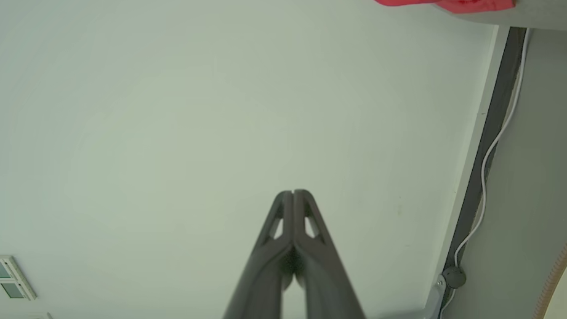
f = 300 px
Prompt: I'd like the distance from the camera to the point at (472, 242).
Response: ~73.8 centimeters

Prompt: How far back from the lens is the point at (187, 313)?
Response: ~83.6 centimeters

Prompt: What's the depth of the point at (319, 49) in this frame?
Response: ~56.5 centimeters

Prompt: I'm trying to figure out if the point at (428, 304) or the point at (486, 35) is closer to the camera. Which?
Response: the point at (486, 35)

